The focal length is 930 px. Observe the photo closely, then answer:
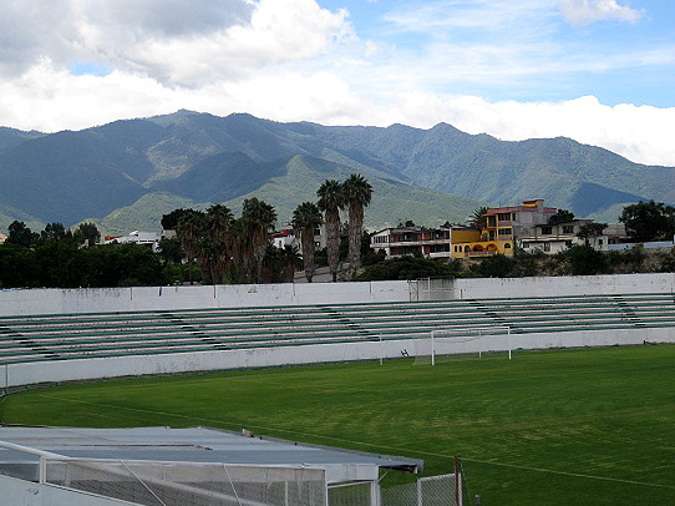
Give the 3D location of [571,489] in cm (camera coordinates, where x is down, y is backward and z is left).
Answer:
(400, -1570, -396)

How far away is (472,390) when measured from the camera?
31.5 metres

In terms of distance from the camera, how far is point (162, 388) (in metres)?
37.4

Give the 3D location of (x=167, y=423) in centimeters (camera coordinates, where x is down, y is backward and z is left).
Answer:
(464, -2533, 464)

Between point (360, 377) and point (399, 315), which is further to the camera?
point (399, 315)

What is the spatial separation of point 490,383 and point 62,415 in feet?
49.6

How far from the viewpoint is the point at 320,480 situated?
9.35 metres

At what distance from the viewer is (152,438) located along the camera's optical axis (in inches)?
469

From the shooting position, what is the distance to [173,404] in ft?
101

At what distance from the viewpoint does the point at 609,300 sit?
6415cm

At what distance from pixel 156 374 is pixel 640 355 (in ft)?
78.0

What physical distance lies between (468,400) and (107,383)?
19.0m

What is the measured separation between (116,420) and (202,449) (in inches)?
649

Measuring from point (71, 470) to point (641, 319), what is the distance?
5665cm

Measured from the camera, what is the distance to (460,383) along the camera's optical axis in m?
34.5

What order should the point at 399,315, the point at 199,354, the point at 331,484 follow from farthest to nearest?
the point at 399,315 > the point at 199,354 > the point at 331,484

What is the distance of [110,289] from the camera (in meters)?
53.4

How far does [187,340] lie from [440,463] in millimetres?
33113

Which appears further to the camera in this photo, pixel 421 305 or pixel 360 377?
pixel 421 305

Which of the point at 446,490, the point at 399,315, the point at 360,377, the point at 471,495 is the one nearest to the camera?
the point at 446,490

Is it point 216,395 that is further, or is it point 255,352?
point 255,352

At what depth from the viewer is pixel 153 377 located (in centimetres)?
4394

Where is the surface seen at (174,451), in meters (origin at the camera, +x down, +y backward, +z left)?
(2.18, -10.21, 1.79)
